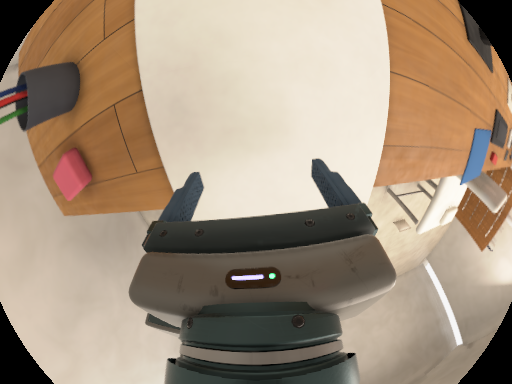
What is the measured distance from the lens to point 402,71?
0.147m

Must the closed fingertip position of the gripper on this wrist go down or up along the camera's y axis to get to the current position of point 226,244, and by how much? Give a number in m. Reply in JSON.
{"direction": "down", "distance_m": 0.040}

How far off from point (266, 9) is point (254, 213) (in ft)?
1.009

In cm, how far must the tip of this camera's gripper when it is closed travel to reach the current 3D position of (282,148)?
8.0

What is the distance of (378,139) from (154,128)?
0.339m

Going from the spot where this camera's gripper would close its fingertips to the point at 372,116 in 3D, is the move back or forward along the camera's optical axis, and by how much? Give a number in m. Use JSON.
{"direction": "forward", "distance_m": 0.025}

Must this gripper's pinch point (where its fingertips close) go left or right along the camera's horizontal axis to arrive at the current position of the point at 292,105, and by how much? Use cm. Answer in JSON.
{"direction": "right", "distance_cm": 4.6}

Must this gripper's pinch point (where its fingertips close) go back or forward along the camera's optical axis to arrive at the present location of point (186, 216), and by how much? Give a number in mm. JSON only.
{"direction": "back", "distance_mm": 42}

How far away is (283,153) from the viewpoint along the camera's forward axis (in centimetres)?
22.6

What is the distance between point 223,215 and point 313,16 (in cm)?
33.5

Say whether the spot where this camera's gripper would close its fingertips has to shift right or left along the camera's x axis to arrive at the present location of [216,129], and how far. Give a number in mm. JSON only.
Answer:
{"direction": "left", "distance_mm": 51}

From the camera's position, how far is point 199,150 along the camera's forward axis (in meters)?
0.220

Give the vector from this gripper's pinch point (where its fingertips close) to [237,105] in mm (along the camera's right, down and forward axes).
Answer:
(-23, -88, 25)

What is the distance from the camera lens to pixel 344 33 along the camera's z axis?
0.124 meters

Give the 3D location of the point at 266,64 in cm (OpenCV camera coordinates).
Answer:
(1.2, -15.1, 15.8)

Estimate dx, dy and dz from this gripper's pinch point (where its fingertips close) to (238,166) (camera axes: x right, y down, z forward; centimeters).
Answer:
(-2.5, -1.8, 7.3)

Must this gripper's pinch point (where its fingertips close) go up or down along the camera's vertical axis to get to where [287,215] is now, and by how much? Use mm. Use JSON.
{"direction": "down", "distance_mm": 29}

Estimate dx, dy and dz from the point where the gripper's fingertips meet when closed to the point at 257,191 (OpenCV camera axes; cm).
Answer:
(0.2, 1.8, 9.8)

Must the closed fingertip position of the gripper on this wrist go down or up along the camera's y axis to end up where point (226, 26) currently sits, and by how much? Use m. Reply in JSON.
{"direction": "up", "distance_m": 0.177}

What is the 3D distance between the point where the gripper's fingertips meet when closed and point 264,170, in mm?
79
